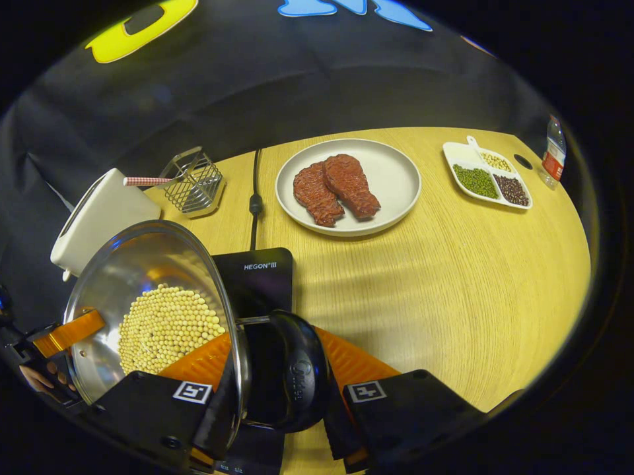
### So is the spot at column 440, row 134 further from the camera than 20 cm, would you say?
Yep

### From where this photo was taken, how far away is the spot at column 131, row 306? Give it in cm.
~17.4 cm

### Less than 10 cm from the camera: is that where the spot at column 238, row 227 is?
Nope

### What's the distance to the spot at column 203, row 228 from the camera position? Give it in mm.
~306 mm

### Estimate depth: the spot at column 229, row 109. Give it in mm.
~327 mm

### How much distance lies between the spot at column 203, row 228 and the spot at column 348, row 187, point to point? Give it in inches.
~9.3 in

